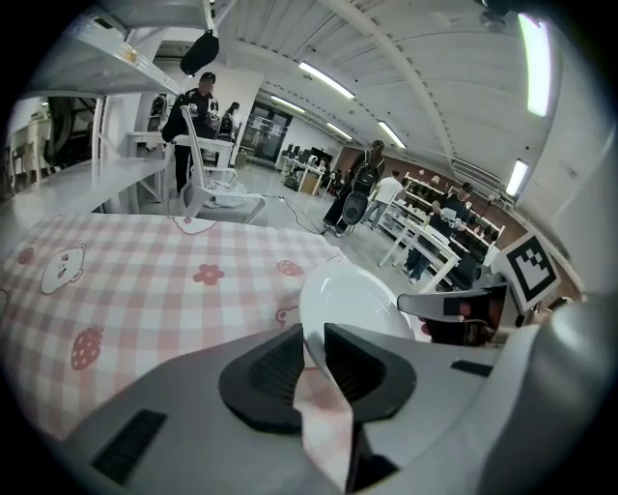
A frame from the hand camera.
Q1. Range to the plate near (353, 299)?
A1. roughly 0.153 meters

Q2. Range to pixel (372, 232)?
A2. roughly 3.514 meters

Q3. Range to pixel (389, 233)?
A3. roughly 4.048 meters

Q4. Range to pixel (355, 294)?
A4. roughly 0.157 meters

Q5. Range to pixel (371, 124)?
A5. roughly 3.299 meters

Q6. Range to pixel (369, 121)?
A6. roughly 3.205 meters

